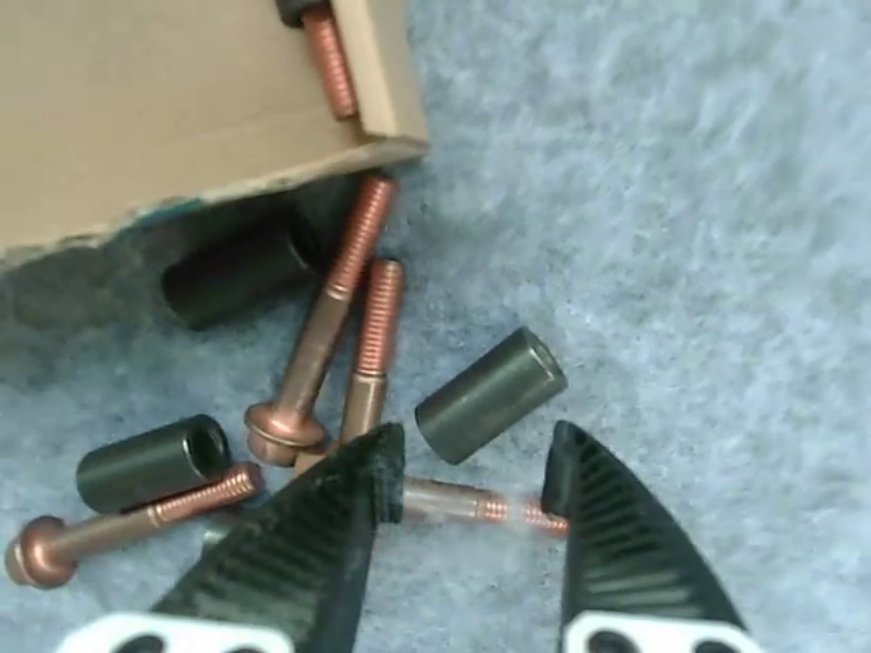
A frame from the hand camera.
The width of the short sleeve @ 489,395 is 1.7 cm.
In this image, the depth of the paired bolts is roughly 15.0 cm.
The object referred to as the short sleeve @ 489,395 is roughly 3.7 cm long.
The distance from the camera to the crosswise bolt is 16.2 cm.
